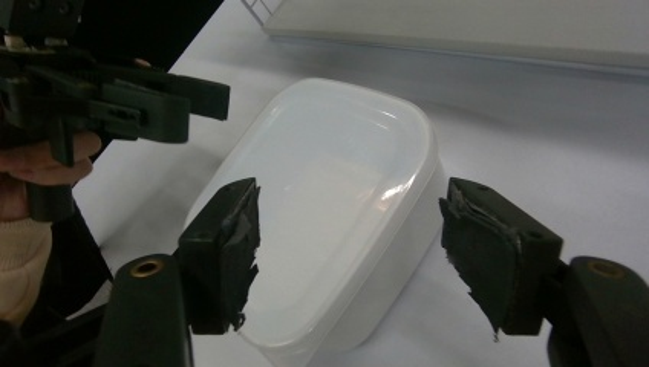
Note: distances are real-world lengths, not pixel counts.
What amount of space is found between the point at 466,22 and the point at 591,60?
7.9cm

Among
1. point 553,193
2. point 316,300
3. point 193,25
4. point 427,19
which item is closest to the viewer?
point 316,300

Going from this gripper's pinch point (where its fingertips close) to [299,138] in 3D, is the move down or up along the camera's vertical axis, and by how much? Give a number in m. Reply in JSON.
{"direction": "up", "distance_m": 0.030}

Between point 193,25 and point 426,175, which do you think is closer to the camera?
point 426,175

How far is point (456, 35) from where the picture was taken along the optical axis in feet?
0.719

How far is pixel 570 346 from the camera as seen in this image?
6.2cm

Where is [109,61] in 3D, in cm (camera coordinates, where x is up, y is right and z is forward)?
(8.2, -14.4, 22.2)

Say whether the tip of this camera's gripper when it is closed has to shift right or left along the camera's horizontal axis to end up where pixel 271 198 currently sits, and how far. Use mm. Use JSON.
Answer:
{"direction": "left", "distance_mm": 35}

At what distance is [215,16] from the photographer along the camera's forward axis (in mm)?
472

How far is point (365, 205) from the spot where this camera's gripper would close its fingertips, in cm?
2.6

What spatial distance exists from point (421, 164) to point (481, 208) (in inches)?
2.20

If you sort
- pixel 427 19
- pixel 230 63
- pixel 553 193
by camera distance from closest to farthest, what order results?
pixel 553 193, pixel 427 19, pixel 230 63

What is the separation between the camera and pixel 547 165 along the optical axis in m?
0.168

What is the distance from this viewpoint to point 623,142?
15.6 centimetres

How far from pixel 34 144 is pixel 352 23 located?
242 millimetres

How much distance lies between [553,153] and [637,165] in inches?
1.27

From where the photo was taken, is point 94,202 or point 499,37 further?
point 94,202

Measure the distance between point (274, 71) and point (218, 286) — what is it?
299 millimetres

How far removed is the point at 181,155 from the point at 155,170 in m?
0.039

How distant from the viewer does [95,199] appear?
0.400 meters

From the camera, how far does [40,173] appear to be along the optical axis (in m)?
0.202

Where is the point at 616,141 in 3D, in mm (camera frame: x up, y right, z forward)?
(20, 140, 158)

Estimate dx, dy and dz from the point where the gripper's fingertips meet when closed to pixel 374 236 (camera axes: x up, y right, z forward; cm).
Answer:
(-1.4, 1.1, 1.7)

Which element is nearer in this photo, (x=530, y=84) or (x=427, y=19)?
(x=530, y=84)

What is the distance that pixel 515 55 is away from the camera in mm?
198

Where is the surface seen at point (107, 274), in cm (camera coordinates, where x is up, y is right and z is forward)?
(-9.0, -21.3, 32.5)

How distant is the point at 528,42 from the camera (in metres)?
0.190
